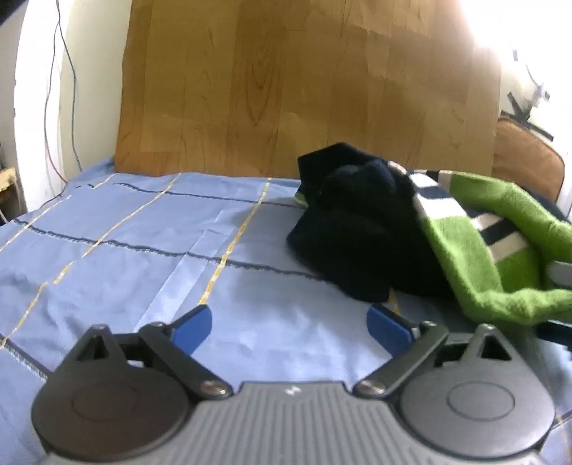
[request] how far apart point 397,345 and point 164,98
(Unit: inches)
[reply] 20.9
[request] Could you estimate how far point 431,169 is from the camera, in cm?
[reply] 46.4
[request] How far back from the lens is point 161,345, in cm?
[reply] 7.6
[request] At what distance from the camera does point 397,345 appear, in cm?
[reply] 10.3
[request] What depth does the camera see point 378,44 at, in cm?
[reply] 36.1
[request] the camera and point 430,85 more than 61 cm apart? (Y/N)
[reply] N
